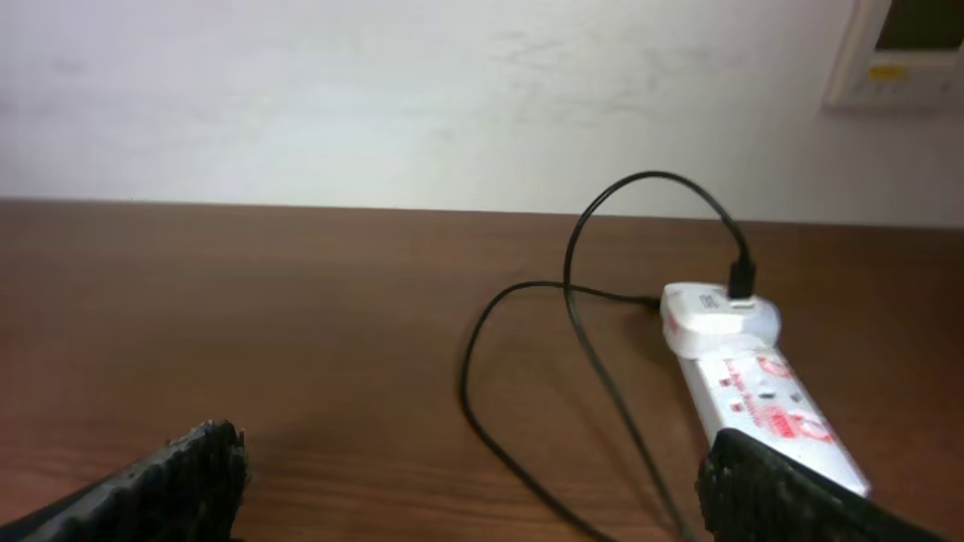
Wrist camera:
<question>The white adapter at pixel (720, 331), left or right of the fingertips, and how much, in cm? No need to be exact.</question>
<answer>Right by 16 cm</answer>
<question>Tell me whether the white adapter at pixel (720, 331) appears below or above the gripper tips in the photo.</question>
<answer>Above</answer>
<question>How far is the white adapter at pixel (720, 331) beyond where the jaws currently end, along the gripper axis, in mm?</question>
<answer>Approx. 210 mm</answer>
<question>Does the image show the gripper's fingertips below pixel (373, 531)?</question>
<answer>No</answer>
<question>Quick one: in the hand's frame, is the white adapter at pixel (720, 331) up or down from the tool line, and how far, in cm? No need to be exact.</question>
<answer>Down by 10 cm</answer>
